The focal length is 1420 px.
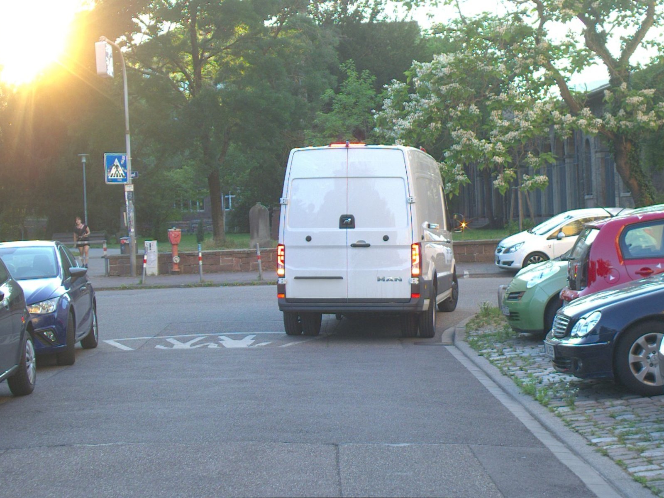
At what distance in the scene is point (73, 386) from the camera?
1416 centimetres

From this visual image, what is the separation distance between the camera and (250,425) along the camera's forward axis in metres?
11.1

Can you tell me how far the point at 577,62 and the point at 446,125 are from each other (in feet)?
19.2

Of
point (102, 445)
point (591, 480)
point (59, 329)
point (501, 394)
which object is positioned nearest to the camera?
point (591, 480)

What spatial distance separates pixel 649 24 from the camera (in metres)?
40.8

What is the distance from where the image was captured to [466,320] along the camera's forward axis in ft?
73.9

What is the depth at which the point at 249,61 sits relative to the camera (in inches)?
2547

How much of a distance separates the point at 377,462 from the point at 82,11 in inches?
1856

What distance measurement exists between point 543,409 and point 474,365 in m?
3.91

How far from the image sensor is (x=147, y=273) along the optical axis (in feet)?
127

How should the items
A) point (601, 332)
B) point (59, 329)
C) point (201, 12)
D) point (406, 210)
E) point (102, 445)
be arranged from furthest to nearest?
point (201, 12) > point (406, 210) > point (59, 329) > point (601, 332) > point (102, 445)

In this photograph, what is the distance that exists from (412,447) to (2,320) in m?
3.73

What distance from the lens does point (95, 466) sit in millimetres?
9346

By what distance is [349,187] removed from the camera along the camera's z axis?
18227 millimetres

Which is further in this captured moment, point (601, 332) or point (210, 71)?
point (210, 71)

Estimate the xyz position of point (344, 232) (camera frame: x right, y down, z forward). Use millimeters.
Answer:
(164, -207, 18208)

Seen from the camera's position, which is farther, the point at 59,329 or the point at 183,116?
the point at 183,116

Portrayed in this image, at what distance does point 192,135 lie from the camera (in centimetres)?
5456

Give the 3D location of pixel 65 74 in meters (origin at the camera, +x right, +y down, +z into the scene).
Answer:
(-10.55, -6.86, 56.37)

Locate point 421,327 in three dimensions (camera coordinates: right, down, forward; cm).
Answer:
(119, 104, 1898)

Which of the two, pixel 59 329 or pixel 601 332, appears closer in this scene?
pixel 601 332

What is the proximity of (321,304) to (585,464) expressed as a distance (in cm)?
880

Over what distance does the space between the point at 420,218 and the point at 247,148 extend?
47161mm
